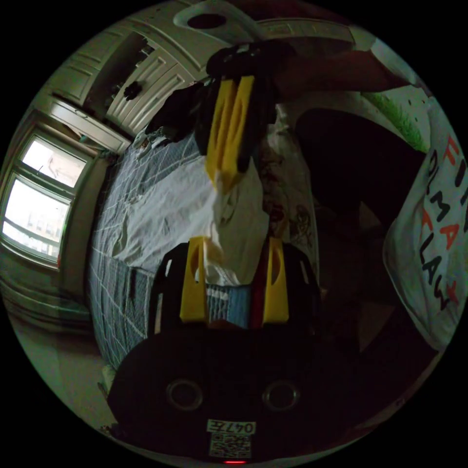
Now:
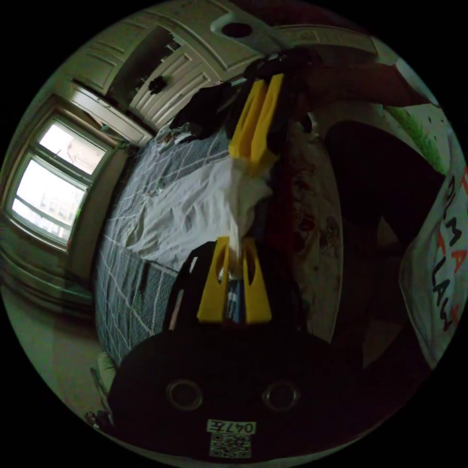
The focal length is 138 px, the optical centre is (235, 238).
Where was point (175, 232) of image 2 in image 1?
[154, 236]
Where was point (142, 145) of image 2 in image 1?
[121, 152]
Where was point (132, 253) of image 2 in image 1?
[119, 262]
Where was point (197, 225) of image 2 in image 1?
[175, 228]
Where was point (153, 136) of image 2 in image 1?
[131, 142]
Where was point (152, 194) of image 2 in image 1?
[132, 201]
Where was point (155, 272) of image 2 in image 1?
[141, 278]
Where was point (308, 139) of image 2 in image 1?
[277, 131]
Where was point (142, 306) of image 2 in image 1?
[134, 313]
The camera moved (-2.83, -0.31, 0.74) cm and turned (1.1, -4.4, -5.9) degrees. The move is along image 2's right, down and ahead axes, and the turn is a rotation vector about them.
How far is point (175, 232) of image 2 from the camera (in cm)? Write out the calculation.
In image 1: (154, 236)
Lens distortion: too large to triangulate
Estimated depth ≈ 34.7 cm
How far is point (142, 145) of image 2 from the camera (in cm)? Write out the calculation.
In image 1: (121, 152)
Lens distortion: too large to triangulate
Estimated depth ≈ 130.3 cm
